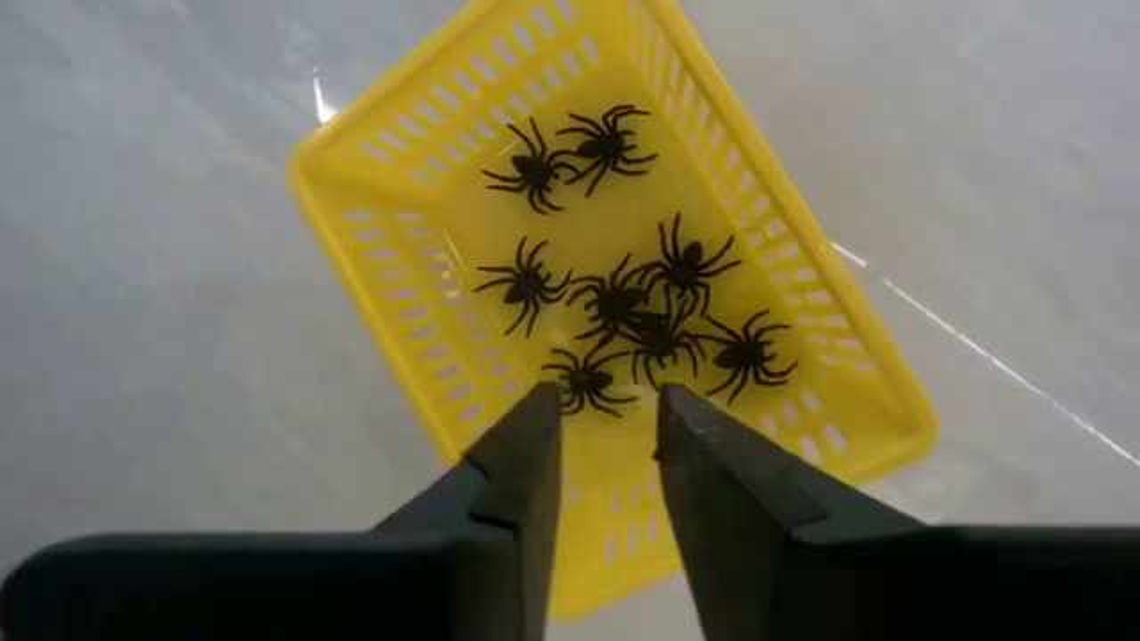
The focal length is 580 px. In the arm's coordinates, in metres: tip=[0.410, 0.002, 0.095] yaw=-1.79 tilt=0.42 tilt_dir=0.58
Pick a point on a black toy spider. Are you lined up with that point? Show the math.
Black toy spider: at (531, 292)
Where the gripper would land: (680, 357)
Gap right in the picture ≈ -0.052 m
Gap up in the picture ≈ 0.020 m
Picture right, in the arm's axes = (cos(yaw), sin(yaw)) = (cos(-1.79), sin(-1.79)) = (-0.217, -0.976)
Picture up, in the arm's axes = (-sin(yaw), cos(yaw)) = (0.976, -0.217)
Move = gap right · picture right + gap up · picture up = -0.052 · (-0.217, -0.976) + 0.020 · (0.976, -0.217) = (0.031, 0.046) m
Goal = tip + move = (0.410, 0.002) + (0.031, 0.046) = (0.441, 0.048) m
Distance to move = √(0.031² + 0.046²) = 0.055 m
Lined up (within 0.02 m)? 0.055 ≥ 0.02, so no
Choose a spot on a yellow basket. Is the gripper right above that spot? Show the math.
Yellow basket: at (540, 59)
Where the gripper would land: (680, 357)
Gap right in the picture ≈ -0.040 m
Gap up in the picture ≈ 0.092 m
Picture right, in the arm's axes = (cos(yaw), sin(yaw)) = (cos(-1.79), sin(-1.79)) = (-0.217, -0.976)
Picture up, in the arm's axes = (-sin(yaw), cos(yaw)) = (0.976, -0.217)
Move = gap right · picture right + gap up · picture up = -0.040 · (-0.217, -0.976) + 0.092 · (0.976, -0.217) = (0.098, 0.019) m
Goal = tip + move = (0.410, 0.002) + (0.098, 0.019) = (0.508, 0.021) m
Distance to move = √(0.098² + 0.019²) = 0.100 m
Lined up (within 0.02 m)? 0.100 ≥ 0.02, so no
